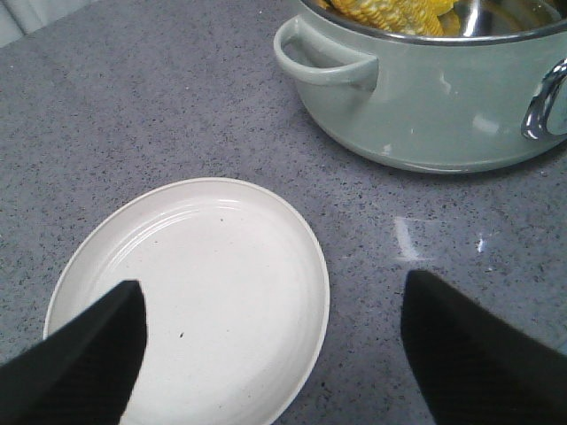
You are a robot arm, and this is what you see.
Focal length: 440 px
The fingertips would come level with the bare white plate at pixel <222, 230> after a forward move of 0.208 m.
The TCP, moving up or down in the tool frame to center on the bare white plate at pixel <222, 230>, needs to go 0.082 m down.
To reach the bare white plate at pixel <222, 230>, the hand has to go left.
